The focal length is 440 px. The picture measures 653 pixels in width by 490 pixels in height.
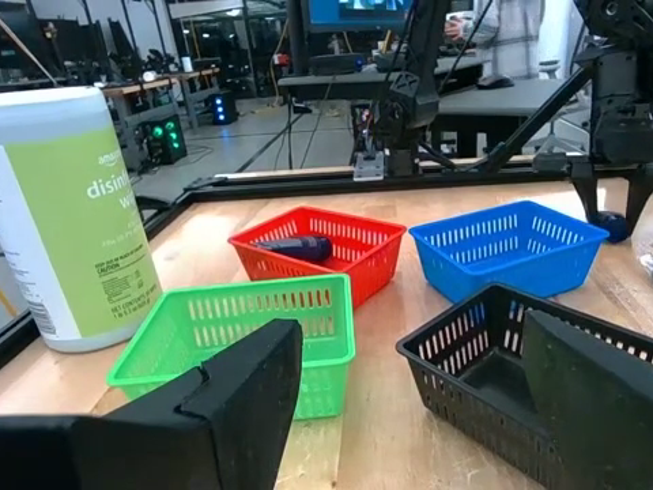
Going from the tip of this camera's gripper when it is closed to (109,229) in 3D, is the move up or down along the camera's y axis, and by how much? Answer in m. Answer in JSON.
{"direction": "up", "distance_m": 0.033}

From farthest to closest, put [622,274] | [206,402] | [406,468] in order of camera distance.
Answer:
[622,274] > [406,468] > [206,402]

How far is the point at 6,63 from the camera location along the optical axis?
385.6 centimetres

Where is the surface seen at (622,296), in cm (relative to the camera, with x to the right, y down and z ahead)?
(28.0, 4.8, 38.9)

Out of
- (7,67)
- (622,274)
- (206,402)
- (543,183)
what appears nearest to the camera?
(206,402)

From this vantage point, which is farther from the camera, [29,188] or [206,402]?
[29,188]

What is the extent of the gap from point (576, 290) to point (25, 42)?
15.320ft

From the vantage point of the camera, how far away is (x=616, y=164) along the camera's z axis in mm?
431

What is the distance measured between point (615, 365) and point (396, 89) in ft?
2.173

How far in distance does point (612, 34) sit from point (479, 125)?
839 mm

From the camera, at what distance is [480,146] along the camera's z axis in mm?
1317

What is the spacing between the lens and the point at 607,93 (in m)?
0.451

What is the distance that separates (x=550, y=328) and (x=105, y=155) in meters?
0.385

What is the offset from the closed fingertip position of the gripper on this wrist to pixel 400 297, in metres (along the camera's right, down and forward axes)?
(0.056, 0.033, 0.336)

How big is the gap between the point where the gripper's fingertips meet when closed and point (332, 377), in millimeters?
193

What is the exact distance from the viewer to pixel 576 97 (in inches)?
26.99

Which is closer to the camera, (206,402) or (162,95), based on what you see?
(206,402)

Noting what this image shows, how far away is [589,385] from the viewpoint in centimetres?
7.2

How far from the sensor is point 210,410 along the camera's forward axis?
6.2 cm

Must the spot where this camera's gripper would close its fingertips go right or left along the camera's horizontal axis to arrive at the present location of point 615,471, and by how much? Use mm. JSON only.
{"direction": "right", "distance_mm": 26}

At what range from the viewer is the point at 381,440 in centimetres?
28.6

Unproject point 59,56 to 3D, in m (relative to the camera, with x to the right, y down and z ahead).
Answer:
(-2.144, -1.522, 3.760)

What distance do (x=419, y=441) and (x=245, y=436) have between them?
240mm

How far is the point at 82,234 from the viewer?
382mm

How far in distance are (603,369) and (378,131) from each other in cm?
69.1

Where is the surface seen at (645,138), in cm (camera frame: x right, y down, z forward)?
(31.4, -10.5, 40.3)
